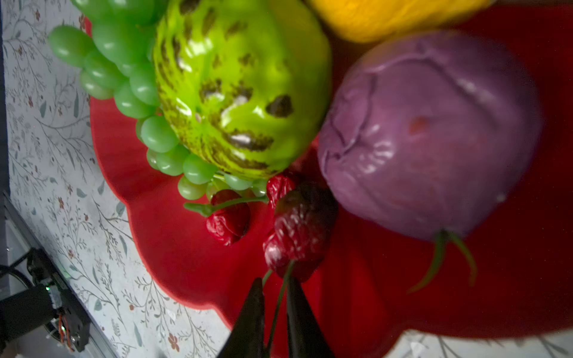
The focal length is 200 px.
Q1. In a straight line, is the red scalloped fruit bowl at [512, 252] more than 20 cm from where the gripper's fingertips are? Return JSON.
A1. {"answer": false}

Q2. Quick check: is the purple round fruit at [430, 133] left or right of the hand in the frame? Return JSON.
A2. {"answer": "right"}

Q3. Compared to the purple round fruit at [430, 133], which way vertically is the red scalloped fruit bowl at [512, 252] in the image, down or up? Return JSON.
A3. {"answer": "down"}

